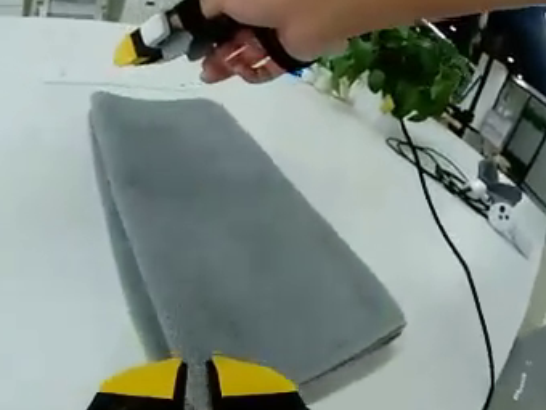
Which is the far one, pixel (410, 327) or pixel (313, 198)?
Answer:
That's pixel (313, 198).
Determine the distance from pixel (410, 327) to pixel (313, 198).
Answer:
Looks like 18.1 centimeters.
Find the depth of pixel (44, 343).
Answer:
14.1 centimeters.
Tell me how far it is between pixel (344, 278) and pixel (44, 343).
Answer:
They're about 20.3 centimeters apart.
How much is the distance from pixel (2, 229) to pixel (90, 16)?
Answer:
Estimated: 260.1 centimeters.
